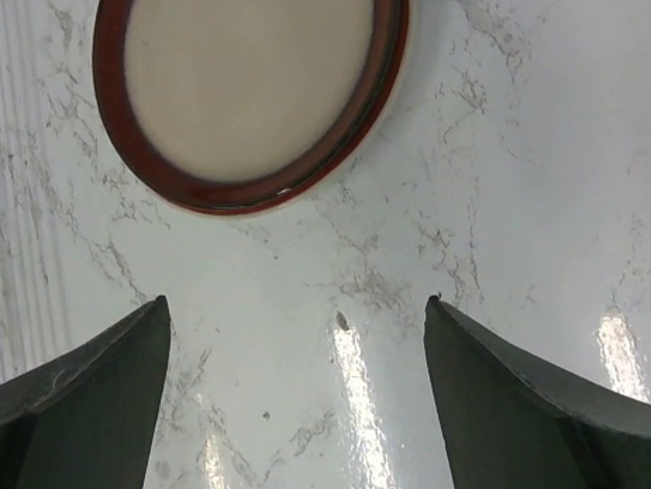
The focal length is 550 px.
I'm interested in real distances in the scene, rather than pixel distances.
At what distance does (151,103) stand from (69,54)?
12.6cm

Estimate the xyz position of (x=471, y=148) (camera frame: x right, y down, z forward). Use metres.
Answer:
(0.077, -0.050, 0.292)

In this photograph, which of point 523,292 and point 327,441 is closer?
point 523,292

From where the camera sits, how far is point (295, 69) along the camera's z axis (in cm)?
28.8

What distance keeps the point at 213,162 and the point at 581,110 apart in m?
0.19

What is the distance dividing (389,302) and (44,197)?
286mm

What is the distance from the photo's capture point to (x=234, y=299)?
352 millimetres

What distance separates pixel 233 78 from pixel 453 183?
135mm

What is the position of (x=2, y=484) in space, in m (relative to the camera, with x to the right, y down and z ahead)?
(-0.039, 0.029, 0.065)

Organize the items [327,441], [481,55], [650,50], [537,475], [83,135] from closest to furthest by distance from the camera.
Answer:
[537,475]
[650,50]
[481,55]
[327,441]
[83,135]

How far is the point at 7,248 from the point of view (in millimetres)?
437

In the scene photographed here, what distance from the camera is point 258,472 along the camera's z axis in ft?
1.14

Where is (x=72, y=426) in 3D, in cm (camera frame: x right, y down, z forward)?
(-4.0, 2.9, 8.5)

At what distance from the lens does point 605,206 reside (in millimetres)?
268

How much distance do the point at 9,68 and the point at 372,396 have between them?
0.38 meters

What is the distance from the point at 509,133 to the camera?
28.5cm

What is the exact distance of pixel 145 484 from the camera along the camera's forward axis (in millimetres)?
384

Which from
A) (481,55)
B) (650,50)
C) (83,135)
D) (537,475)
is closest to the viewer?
(537,475)

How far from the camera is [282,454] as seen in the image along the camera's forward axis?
34.1 cm

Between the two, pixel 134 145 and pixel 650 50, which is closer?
pixel 650 50

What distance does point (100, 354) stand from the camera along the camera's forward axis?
10.3 centimetres

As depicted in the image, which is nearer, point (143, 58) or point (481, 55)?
point (481, 55)

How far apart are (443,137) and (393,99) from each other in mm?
36
